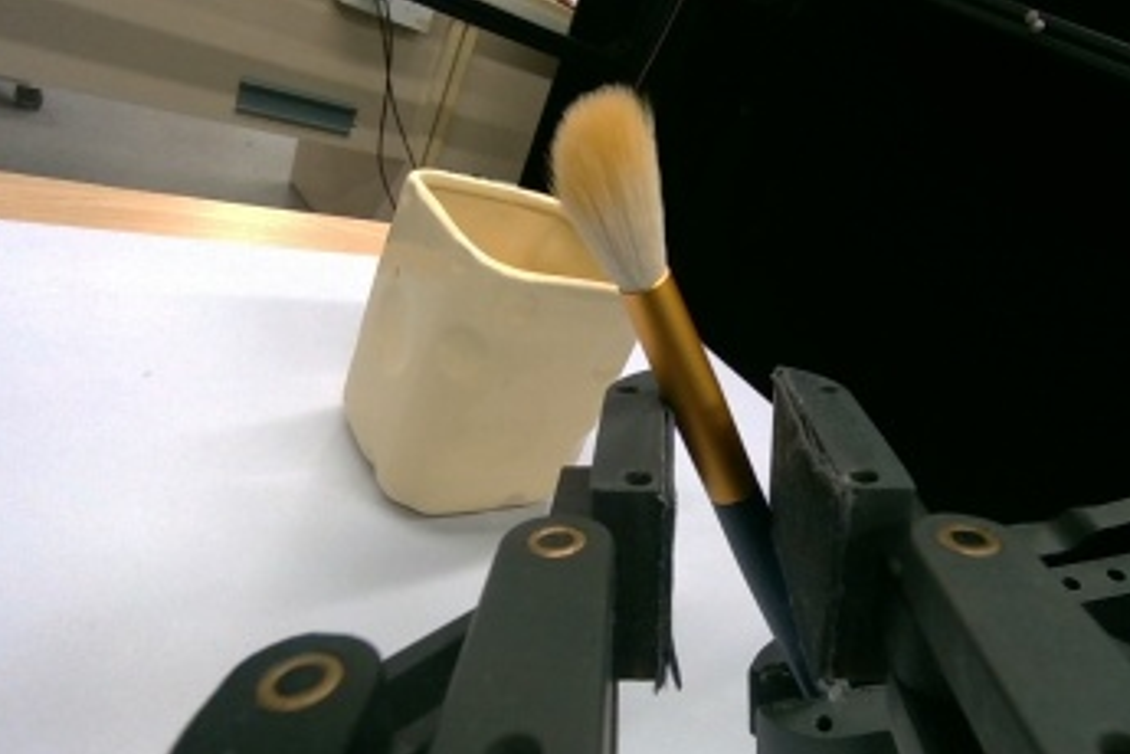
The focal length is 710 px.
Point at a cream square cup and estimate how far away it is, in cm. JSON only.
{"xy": [496, 332], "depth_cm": 22.7}
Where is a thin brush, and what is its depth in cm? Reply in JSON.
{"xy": [607, 188], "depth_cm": 7.4}
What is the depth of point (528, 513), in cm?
29.7
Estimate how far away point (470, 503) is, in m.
0.274
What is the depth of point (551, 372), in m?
0.250
